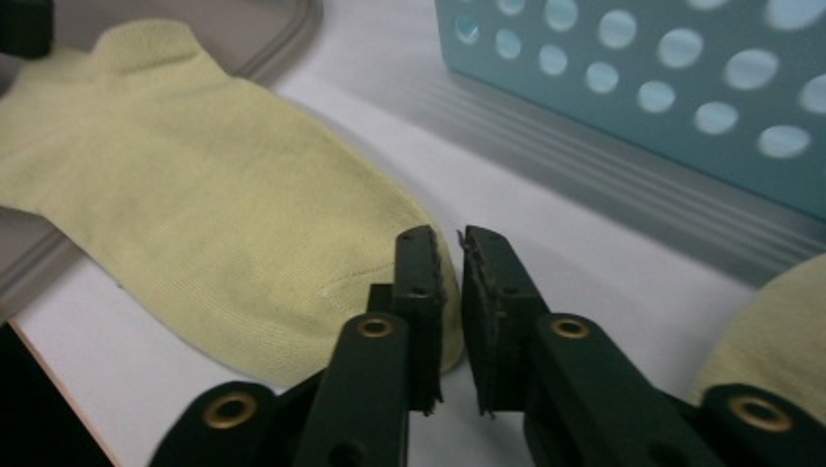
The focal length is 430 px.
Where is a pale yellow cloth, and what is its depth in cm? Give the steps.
Position in the image: (207, 191)
Edge pixels: (125, 285), (267, 93)
Size in pixels = √((267 − 125)² + (285 − 93)²) = 239 px
True size ≈ 7.6 cm
Distance = focal length × true size / size in pixels = 430 × 7.6 / 239 = 13.7 cm
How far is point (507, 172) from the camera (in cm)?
13.3
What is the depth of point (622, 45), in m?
0.106
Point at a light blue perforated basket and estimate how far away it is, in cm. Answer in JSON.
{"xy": [692, 74], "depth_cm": 10.0}
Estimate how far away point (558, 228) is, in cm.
12.2
